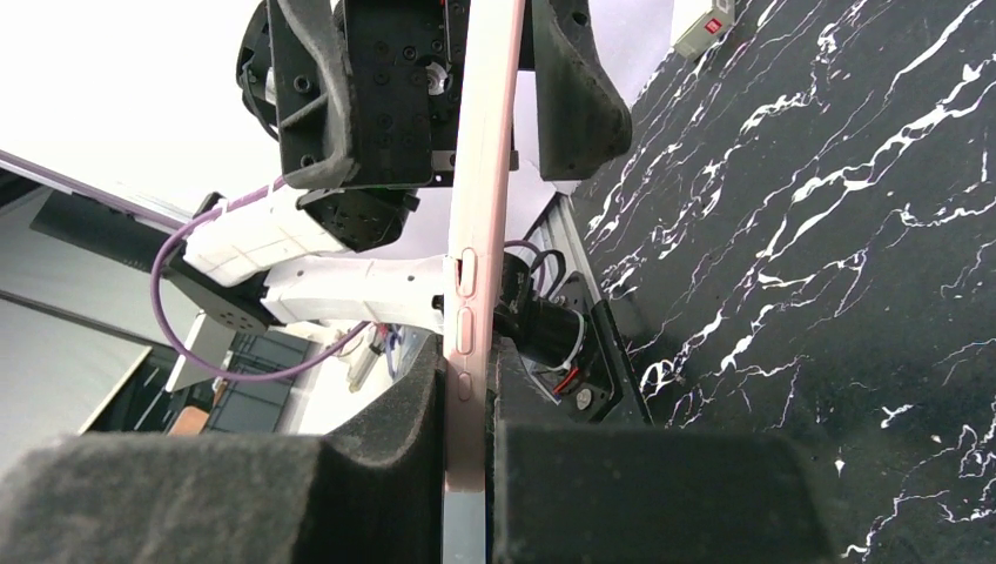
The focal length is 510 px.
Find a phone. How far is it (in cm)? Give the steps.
Pixel: (478, 205)
Edge pixels: (449, 242), (502, 246)
Size in pixels = √((502 - 449)² + (246 - 242)²) = 53 px
True size ≈ 1.2 cm
Depth = focal length × true size / size in pixels = 510 × 1.2 / 53 = 11.5 cm
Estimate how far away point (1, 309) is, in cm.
265.4
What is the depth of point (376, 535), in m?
0.051
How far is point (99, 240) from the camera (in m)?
0.808
